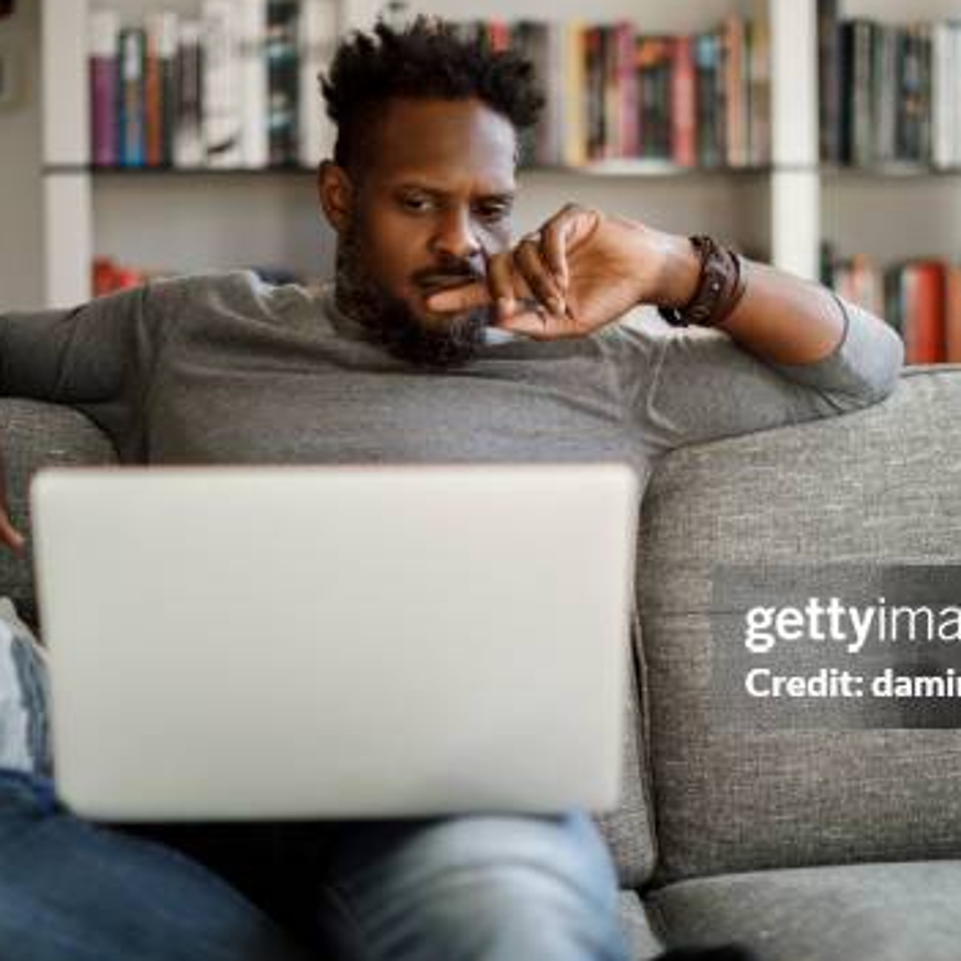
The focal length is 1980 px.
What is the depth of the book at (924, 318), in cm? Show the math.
Edges: (924, 259), (924, 364)
Real span ≈ 20.8 cm
Span in pixels = 364 - 259 = 105 px
Depth = focal length * real span / span in pixels = 1980 * 20.8 / 105 = 392.2 cm
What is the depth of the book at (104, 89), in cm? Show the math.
Edges: (103, 10), (103, 167)
Real span ≈ 29.3 cm
Span in pixels = 167 - 10 = 157 px
Depth = focal length * real span / span in pixels = 1980 * 29.3 / 157 = 369.5 cm
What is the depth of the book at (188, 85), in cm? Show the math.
Edges: (188, 19), (188, 169)
Real span ≈ 28.0 cm
Span in pixels = 169 - 19 = 150 px
Depth = focal length * real span / span in pixels = 1980 * 28.0 / 150 = 369.6 cm
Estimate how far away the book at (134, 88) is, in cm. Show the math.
Edges: (132, 27), (132, 167)
Real span ≈ 26.3 cm
Span in pixels = 167 - 27 = 140 px
Depth = focal length * real span / span in pixels = 1980 * 26.3 / 140 = 372.0 cm
